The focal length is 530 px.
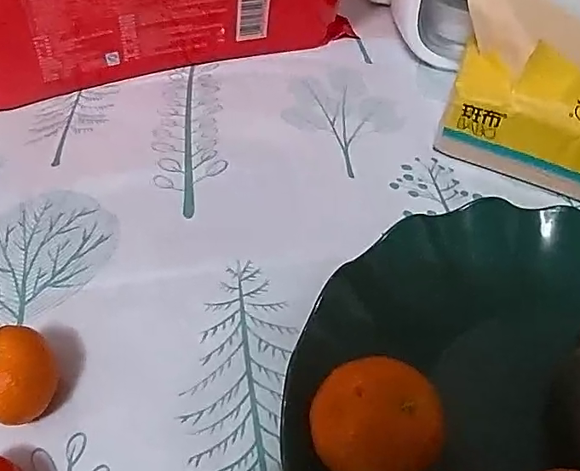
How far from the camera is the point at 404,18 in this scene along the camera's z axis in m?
0.37

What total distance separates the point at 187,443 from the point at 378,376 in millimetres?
81

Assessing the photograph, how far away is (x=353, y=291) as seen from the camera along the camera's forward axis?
20.7 centimetres

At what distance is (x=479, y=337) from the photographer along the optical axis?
21.4 centimetres

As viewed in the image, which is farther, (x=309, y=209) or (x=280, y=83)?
(x=280, y=83)

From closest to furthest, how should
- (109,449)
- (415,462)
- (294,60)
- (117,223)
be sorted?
(415,462) → (109,449) → (117,223) → (294,60)

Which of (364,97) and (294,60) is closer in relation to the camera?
(364,97)

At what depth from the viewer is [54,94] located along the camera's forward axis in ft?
1.16

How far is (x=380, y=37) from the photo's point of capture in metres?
0.42

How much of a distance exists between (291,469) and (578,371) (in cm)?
11.6

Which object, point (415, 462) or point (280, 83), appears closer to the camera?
point (415, 462)

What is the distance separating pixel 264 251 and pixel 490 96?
5.92 inches

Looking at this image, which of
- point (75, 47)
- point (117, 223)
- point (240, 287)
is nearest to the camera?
point (240, 287)

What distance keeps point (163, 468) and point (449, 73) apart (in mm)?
337

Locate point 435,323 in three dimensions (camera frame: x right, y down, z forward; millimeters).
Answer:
(62, 37, 216)

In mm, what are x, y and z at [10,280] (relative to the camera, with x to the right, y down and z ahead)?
(-144, 14, 243)

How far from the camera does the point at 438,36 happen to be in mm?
368

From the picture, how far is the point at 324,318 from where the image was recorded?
0.648 ft

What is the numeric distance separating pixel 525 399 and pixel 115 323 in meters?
0.18

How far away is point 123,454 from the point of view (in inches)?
7.26

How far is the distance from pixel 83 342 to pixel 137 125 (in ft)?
0.52

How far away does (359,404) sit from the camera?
15.4 centimetres

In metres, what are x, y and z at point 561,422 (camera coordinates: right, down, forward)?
(0.100, 0.067, 0.166)
